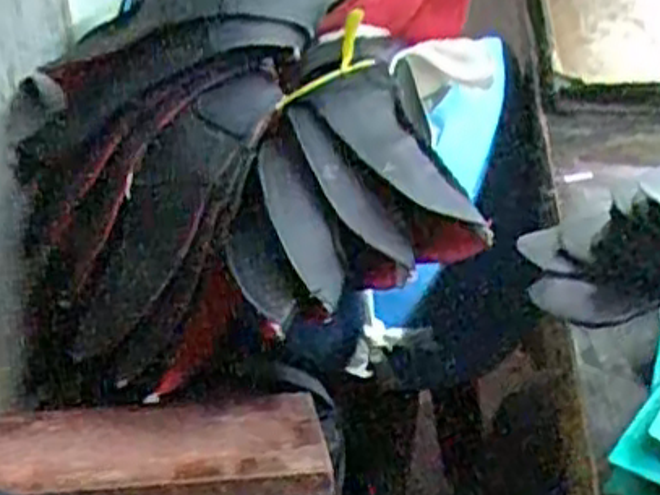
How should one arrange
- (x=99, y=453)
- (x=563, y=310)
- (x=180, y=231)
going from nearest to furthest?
(x=563, y=310)
(x=99, y=453)
(x=180, y=231)

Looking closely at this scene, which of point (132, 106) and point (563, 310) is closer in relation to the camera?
point (563, 310)

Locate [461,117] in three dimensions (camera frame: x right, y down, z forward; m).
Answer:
(0.120, -0.119, 0.925)

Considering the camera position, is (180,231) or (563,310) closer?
(563,310)

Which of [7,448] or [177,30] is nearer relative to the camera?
[7,448]

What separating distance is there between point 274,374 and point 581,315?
28.8 cm

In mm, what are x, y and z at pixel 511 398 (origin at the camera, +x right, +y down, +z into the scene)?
(172, 144, 943)

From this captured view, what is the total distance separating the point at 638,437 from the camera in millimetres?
400

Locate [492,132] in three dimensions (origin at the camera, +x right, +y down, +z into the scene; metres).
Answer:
(0.154, -0.109, 0.963)

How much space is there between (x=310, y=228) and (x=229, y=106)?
138 millimetres

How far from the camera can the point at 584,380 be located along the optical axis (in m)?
0.535

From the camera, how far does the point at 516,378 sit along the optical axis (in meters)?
0.945

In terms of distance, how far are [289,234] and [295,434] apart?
0.144 meters

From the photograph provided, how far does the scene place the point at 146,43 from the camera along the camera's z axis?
2.658 ft

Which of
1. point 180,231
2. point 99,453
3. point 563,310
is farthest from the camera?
point 180,231

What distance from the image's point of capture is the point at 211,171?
72.5 cm

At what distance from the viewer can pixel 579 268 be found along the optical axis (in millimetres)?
650

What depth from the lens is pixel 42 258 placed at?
0.834 meters

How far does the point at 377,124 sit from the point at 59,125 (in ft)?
0.896

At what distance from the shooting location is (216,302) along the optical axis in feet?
2.493

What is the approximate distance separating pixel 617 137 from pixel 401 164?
221 millimetres

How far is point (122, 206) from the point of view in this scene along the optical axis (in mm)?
763

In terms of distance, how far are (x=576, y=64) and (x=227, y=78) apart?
0.347m
